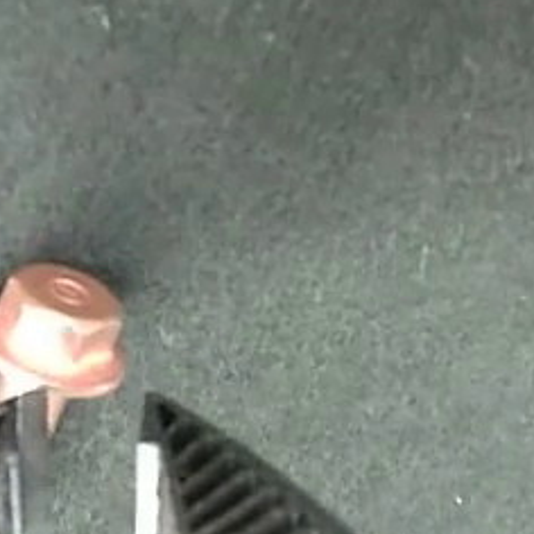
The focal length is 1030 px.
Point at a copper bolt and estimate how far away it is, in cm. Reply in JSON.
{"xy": [48, 333], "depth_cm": 13.5}
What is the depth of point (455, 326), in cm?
17.2
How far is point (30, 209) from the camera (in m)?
0.138
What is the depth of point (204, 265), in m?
0.151
